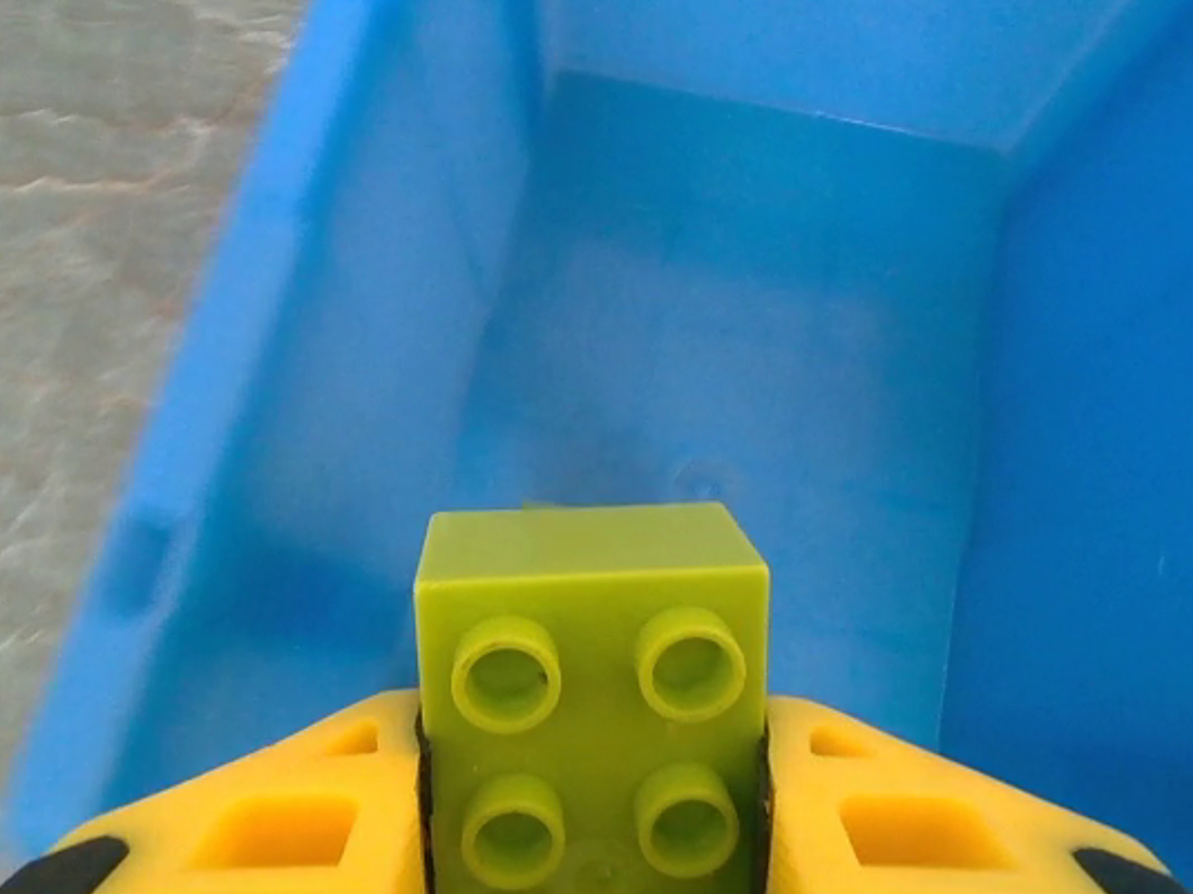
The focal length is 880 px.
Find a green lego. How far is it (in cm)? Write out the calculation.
Location: (590, 640)
Edge pixels: (425, 730), (762, 730)
Size in pixels = 762 − 425 = 337 px
Physical size ≈ 3.0 cm
Distance from the camera = focal length × physical size ÷ size in pixels = 880 × 3.0 ÷ 337 = 7.8 cm
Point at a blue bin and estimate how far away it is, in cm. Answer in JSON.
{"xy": [870, 220], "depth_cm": 23.1}
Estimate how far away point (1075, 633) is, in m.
0.15
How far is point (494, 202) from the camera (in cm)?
20.8
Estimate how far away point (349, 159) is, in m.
0.12
